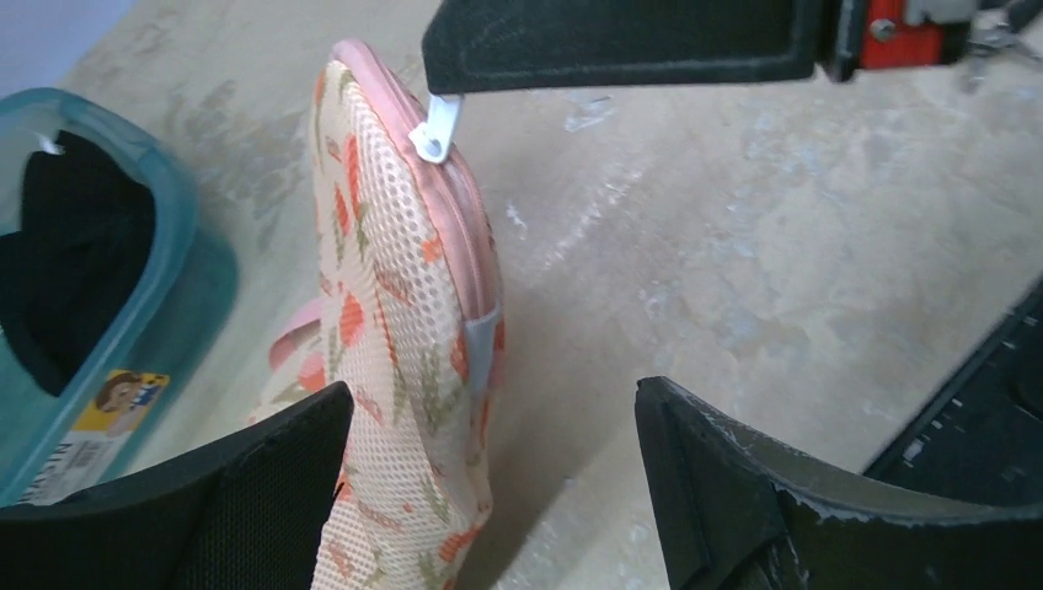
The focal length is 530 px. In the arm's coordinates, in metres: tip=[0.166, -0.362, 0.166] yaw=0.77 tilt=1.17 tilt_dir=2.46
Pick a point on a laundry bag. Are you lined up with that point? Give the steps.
Laundry bag: pixel (396, 332)
Where the gripper would land if lowered straight down: (501, 389)
Error right in the image: about -0.026 m
Error up in the image: about 0.014 m
Image right, in the arm's axes = (cos(yaw), sin(yaw)) = (cos(0.77), sin(0.77)) = (0.718, 0.696)
Image up, in the arm's axes = (-sin(yaw), cos(yaw)) = (-0.696, 0.718)
Move = error right * image right + error up * image up = -0.026 * (0.718, 0.696) + 0.014 * (-0.696, 0.718) = (-0.028, -0.008) m
New position = tip + move = (0.166, -0.362) + (-0.028, -0.008) = (0.138, -0.370) m
Distance to move = sqrt((-0.028)^2 + (-0.008)^2) = 0.029 m
Lined up (within 0.02 m)? 0.029 >= 0.02, so no
